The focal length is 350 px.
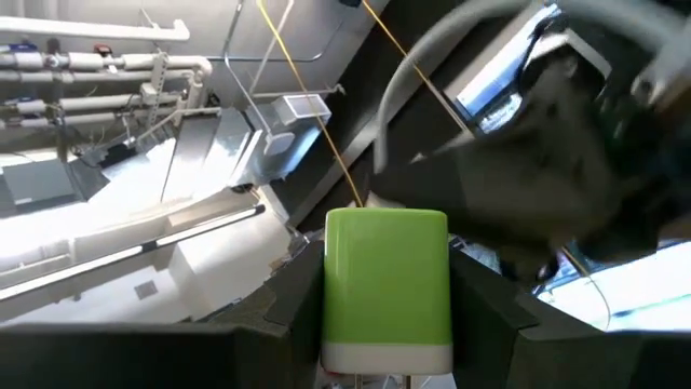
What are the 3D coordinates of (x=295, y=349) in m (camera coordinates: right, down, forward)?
(-0.009, 0.027, 0.061)

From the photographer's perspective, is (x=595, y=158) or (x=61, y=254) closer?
(x=595, y=158)

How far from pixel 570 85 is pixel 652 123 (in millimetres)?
28

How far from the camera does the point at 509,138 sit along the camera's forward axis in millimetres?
133

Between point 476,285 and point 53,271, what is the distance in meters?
4.245

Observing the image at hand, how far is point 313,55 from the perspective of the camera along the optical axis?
2918mm

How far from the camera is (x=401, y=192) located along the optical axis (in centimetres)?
14.4

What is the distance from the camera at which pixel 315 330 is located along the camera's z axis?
7.9 cm

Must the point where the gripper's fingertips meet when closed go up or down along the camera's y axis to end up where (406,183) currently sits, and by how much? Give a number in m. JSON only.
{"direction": "up", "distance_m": 0.025}

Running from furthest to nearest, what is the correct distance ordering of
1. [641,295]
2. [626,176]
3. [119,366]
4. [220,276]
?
[220,276] > [641,295] > [626,176] > [119,366]

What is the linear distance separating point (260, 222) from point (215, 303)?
1056 millimetres

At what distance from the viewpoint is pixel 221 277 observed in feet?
12.437

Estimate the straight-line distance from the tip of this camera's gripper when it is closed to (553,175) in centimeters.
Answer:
7.1

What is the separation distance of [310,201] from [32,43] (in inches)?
113.40

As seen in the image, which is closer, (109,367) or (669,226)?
(109,367)

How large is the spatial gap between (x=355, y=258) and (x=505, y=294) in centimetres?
3.4

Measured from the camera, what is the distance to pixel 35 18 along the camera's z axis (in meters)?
1.333

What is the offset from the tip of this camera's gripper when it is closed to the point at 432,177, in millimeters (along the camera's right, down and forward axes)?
(24, -27, 33)

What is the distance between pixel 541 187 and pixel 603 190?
19 millimetres

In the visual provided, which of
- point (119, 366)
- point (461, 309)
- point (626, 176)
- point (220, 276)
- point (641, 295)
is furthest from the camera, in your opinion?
point (220, 276)

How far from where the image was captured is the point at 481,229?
14.1 cm

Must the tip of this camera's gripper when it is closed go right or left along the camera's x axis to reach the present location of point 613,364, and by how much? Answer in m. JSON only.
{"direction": "right", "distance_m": 0.021}

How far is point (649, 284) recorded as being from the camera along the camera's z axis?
8.009ft

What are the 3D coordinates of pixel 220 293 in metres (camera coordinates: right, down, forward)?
(-1.361, 1.015, 3.716)

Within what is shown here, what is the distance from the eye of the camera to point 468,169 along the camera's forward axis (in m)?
0.139

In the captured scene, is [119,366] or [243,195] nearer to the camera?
[119,366]

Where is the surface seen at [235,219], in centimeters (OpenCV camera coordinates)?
(-132.9, 25.6, 412.7)
